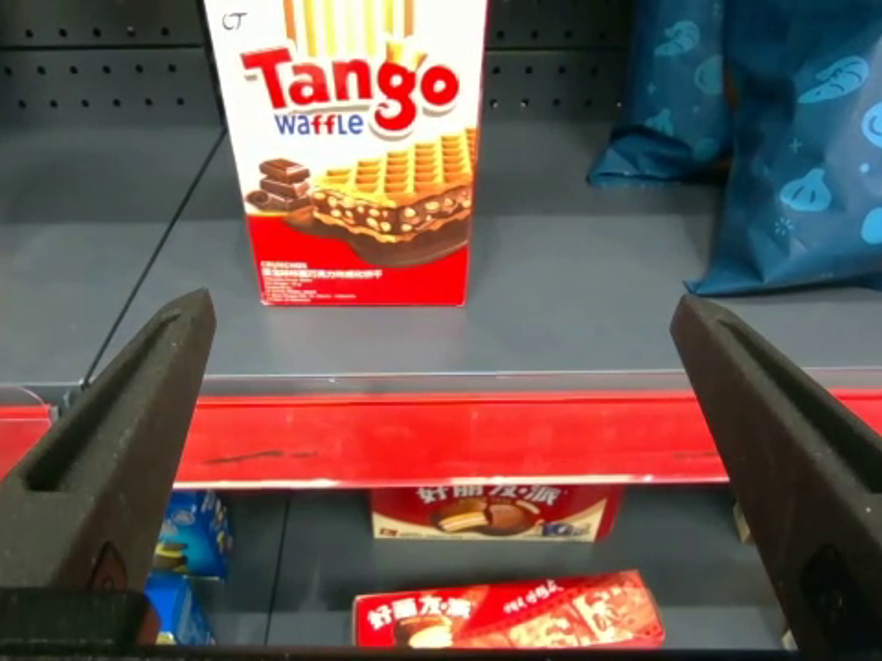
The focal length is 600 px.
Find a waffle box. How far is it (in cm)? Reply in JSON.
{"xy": [348, 72], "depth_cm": 23.7}
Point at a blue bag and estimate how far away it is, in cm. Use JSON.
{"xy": [862, 173], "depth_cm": 26.3}
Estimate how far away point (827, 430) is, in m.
0.088
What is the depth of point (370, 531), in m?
0.668
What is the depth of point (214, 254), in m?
0.338
